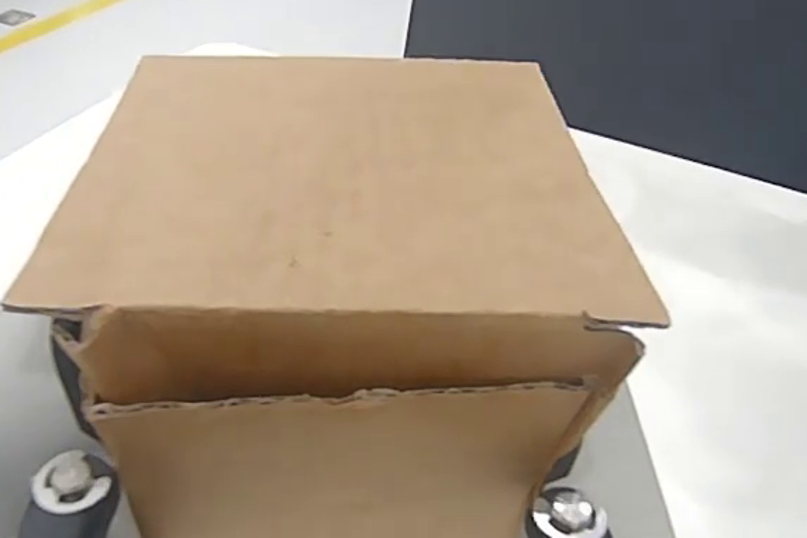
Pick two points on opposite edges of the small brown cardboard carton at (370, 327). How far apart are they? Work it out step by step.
True span ≈ 7.5 cm
Opposite edges: (54, 327), (630, 327)
Apparent span = 630 − 54 = 576 px
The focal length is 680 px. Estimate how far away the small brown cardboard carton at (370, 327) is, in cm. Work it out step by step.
Distance from the camera = focal length × true span / apparent span = 680 × 7.5 / 576 = 8.9 cm
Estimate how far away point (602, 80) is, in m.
1.03
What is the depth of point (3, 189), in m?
0.44
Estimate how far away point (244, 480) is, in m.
0.10
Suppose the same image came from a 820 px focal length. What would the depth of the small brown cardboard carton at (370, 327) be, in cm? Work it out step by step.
Distance from the camera = focal length × true span / apparent span = 820 × 7.5 / 576 = 10.7 cm
